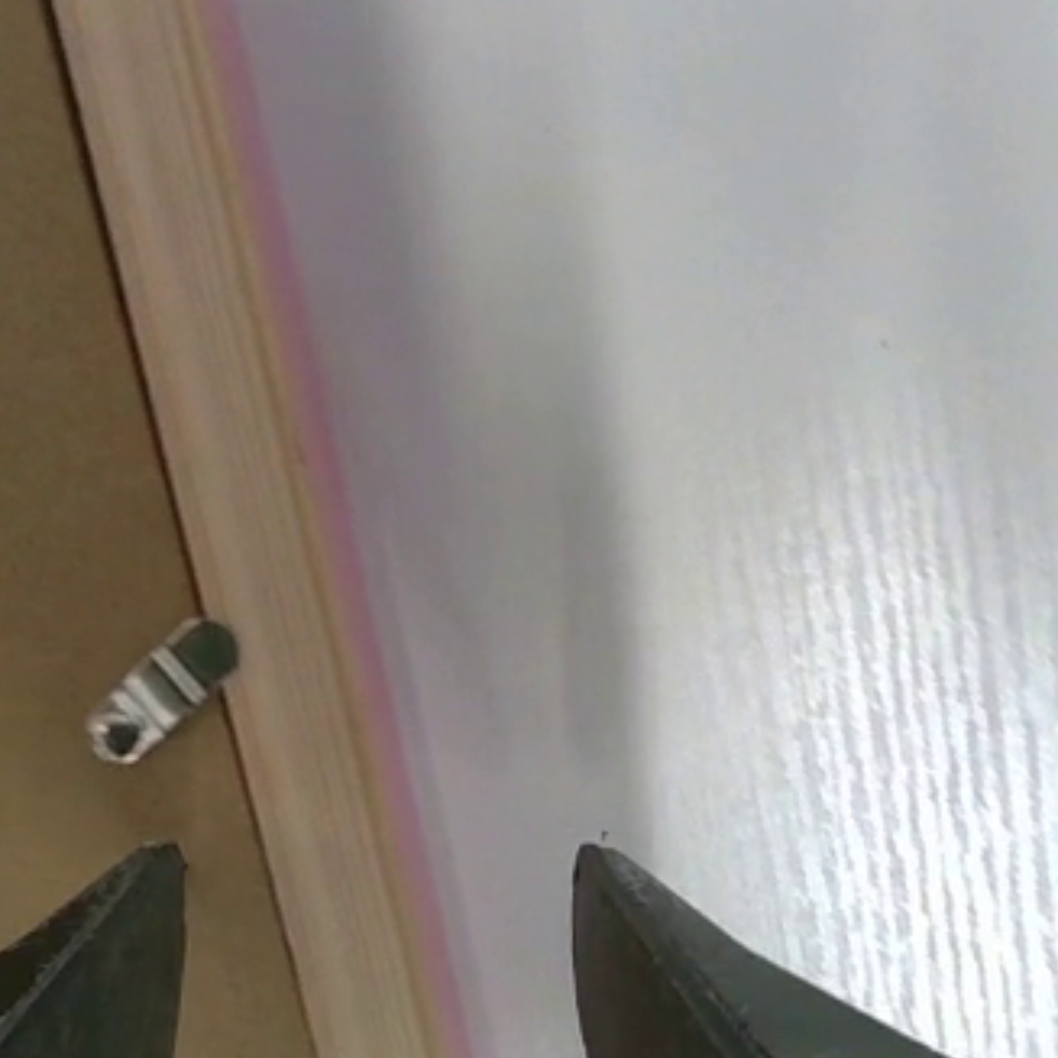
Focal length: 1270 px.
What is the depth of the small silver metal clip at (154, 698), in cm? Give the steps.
Real size ≈ 2.3 cm
Edge pixels: (98, 755), (224, 629)
Apparent size = √((224 - 98)² + (755 - 629)²) = 178 px
Depth = focal length · real size / apparent size = 1270 · 2.3 / 178 = 16.4 cm
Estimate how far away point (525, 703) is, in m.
0.158
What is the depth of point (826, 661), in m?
0.151
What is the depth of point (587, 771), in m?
0.159
